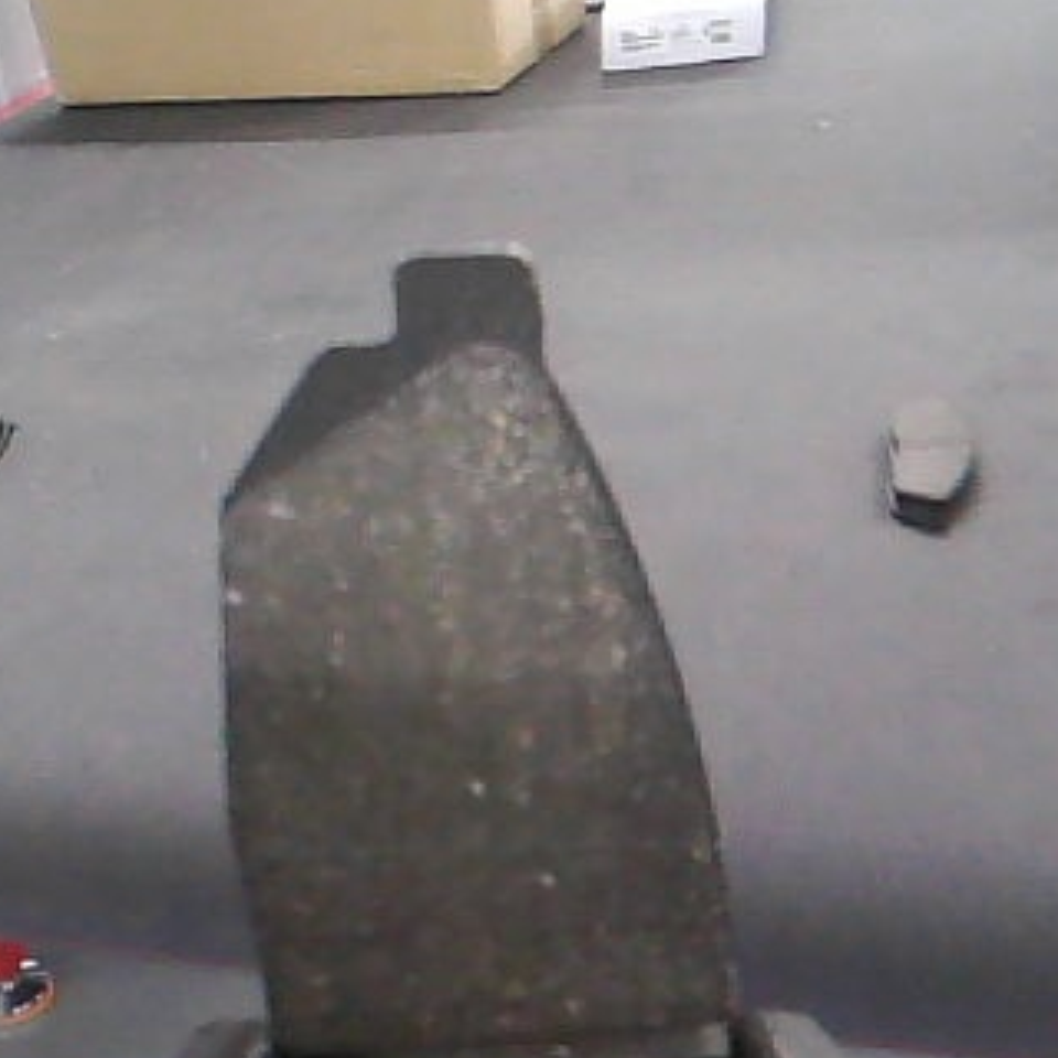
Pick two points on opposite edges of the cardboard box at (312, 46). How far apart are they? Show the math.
True size ≈ 47.7 cm
Edge pixels: (44, 46), (553, 46)
Size in pixels = 553 - 44 = 509 px
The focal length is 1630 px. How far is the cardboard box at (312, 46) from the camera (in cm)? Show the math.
Distance from the camera = focal length · true size / size in pixels = 1630 · 47.7 / 509 = 152.8 cm
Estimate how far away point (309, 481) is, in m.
0.11
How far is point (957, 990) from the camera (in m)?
0.54
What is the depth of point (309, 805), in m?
0.12
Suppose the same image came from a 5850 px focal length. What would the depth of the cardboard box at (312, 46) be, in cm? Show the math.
Distance from the camera = focal length · true size / size in pixels = 5850 · 47.7 / 509 = 548.2 cm
